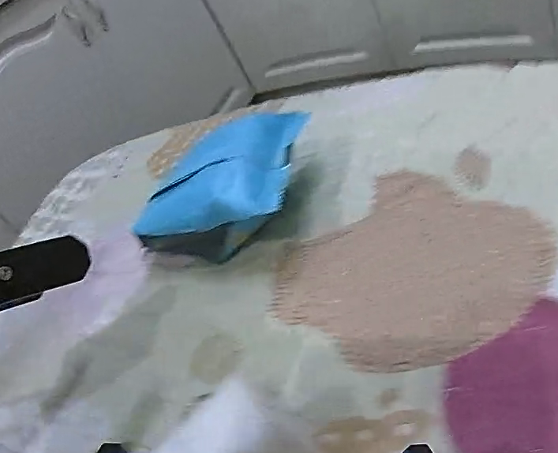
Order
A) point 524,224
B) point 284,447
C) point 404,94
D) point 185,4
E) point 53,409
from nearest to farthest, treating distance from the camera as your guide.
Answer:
point 284,447 < point 524,224 < point 53,409 < point 404,94 < point 185,4

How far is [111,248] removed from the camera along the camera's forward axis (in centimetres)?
32.2

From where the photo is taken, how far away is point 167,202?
0.866 ft

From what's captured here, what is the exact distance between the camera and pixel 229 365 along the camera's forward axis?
207 mm

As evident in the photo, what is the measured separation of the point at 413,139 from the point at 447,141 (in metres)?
0.020

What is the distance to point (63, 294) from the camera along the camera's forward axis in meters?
0.308

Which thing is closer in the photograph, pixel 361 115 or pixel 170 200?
pixel 170 200

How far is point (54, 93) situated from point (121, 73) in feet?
0.655

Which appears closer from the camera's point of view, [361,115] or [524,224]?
[524,224]

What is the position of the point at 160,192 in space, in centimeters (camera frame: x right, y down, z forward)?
(-6.8, -2.1, 27.9)

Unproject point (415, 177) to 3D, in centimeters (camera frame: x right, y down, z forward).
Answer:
(7.1, -2.7, 24.9)

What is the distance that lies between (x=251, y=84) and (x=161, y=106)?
1.429 feet

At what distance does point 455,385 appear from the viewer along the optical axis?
0.160 m

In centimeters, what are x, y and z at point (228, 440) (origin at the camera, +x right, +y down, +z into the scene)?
(-1.4, 6.1, 13.0)

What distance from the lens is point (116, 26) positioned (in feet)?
3.312

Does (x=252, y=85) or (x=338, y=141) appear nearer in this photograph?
(x=338, y=141)

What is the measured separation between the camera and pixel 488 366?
0.525 ft

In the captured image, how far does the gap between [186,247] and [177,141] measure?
154mm

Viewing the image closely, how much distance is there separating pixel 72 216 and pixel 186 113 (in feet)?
2.910

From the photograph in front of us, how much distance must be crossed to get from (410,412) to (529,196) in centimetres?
12.1

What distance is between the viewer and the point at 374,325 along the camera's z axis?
0.632ft

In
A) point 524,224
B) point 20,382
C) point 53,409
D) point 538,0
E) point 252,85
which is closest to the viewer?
point 524,224

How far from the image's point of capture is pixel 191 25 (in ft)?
4.111
